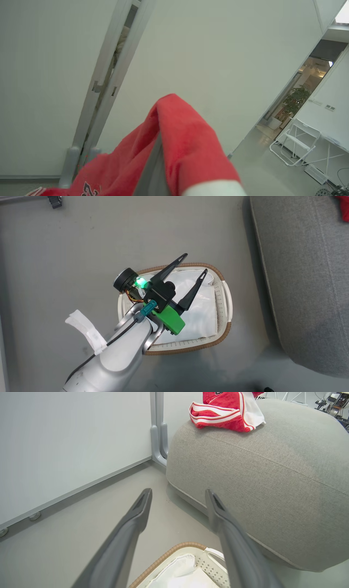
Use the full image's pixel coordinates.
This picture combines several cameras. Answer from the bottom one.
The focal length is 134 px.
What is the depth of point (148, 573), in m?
0.31
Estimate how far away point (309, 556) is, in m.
0.30
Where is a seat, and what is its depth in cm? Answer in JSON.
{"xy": [261, 473], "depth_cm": 30.3}
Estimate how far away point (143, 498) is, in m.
0.10
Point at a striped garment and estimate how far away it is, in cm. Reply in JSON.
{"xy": [226, 415], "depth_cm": 33.5}
